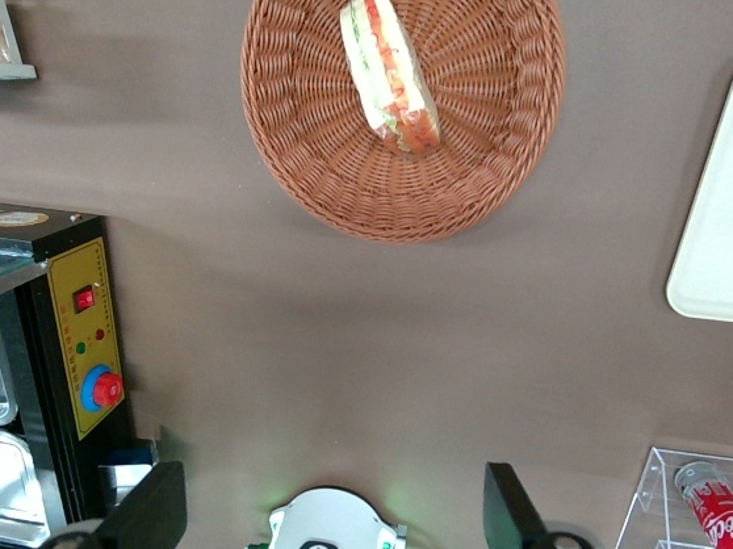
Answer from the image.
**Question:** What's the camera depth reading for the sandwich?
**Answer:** ~403 mm

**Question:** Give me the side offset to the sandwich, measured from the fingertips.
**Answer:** 30 mm to the right

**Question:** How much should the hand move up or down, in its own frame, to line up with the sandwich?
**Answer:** 171 mm up

